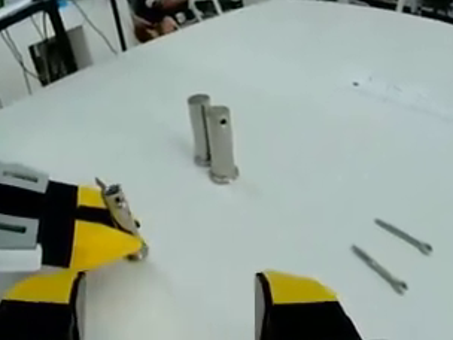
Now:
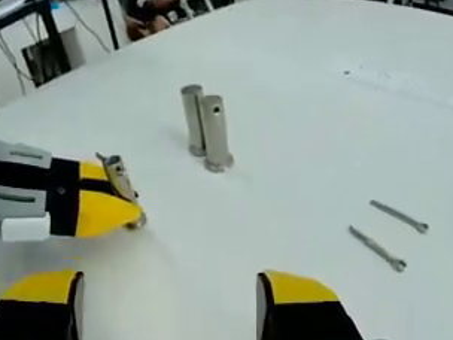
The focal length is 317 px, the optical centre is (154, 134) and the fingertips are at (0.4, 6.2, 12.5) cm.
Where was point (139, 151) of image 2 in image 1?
[143, 158]
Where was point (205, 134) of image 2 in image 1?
[211, 145]
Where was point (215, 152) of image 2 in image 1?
[220, 165]
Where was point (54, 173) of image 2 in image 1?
[50, 199]
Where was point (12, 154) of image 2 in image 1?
[6, 175]
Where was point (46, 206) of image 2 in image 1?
[38, 237]
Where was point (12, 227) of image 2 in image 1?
[1, 257]
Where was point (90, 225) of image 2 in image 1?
[85, 258]
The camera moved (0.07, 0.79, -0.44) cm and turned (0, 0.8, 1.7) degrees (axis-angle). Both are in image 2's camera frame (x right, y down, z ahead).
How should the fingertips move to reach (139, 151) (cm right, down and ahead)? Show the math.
Match in image 1: (143, 158)
Lens distortion: small
Without the rotation = (143, 158) rotated by (0, -0.8, -1.7) degrees = (139, 158)
Disparity in y = 158 - 151 = 7 px, too small to triangulate
Depth ~ 32.6 cm
Right of the camera = (x - centre x) * depth / focal length = (139 - 154) * 32.6 / 317 = -1.5 cm
Down from the camera = (y - centre y) * depth / focal length = (151 - 134) * 32.6 / 317 = 1.7 cm
From the fingertips = (right, down, depth) - fingertips = (-1.5, 1.7, 32.6) - (0.4, 6.2, 12.5) = (-1.9, -4.5, 20.1) cm
Between the fingers? no
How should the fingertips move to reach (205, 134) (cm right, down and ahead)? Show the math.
Match in image 1: (211, 145)
Lens distortion: small
Without the rotation = (211, 145) rotated by (0, -0.8, -1.7) degrees = (207, 143)
Disparity in y = 143 - 134 = 9 px, too small to triangulate
Depth ~ 25.9 cm
Right of the camera = (x - centre x) * depth / focal length = (205 - 154) * 25.9 / 317 = 4.2 cm
Down from the camera = (y - centre y) * depth / focal length = (134 - 134) * 25.9 / 317 = 0.0 cm
From the fingertips = (right, down, depth) - fingertips = (4.2, 0.0, 25.9) - (0.4, 6.2, 12.5) = (3.8, -6.2, 13.4) cm
Between the fingers? no
